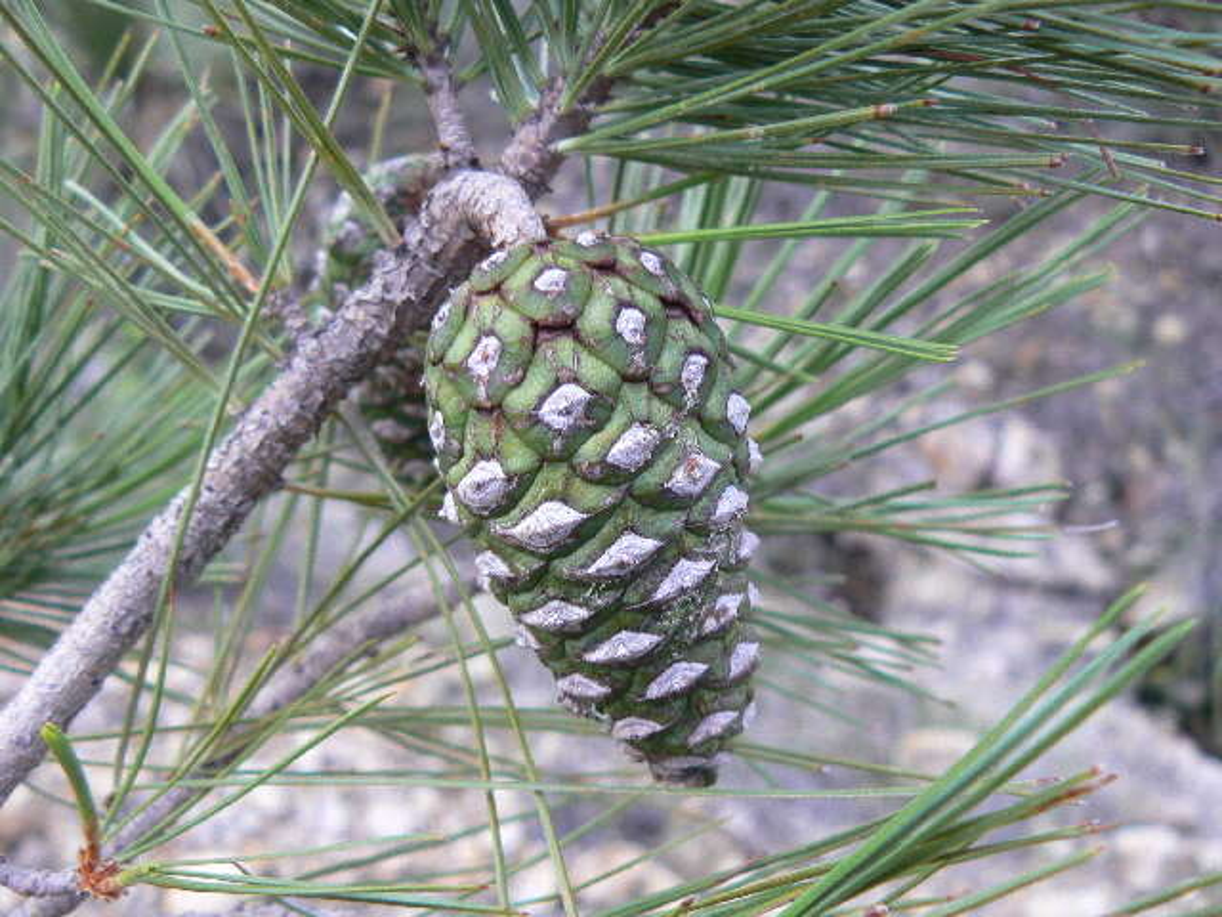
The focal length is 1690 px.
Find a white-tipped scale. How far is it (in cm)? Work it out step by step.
Location: (623, 554)
Edge pixels: (587, 574), (655, 539)
Apparent size = √((655 - 587)² + (574 - 539)²) = 76 px
Real size ≈ 1.2 cm
Distance = focal length × real size / apparent size = 1690 × 1.2 / 76 = 26.7 cm
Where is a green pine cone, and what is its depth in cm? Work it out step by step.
Location: (604, 486)
Edge pixels: (535, 245), (695, 784)
Apparent size = √((695 - 535)² + (784 - 245)²) = 562 px
Real size ≈ 8.7 cm
Distance = focal length × real size / apparent size = 1690 × 8.7 / 562 = 26.2 cm
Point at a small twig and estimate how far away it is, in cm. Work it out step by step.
Location: (447, 111)
Edge pixels: (430, 52), (463, 167)
Apparent size = √((463 - 430)² + (167 - 52)²) = 120 px
Real size ≈ 2.1 cm
Distance = focal length × real size / apparent size = 1690 × 2.1 / 120 = 29.6 cm
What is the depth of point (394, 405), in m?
0.333
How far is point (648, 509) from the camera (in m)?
0.261
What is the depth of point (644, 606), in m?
0.266
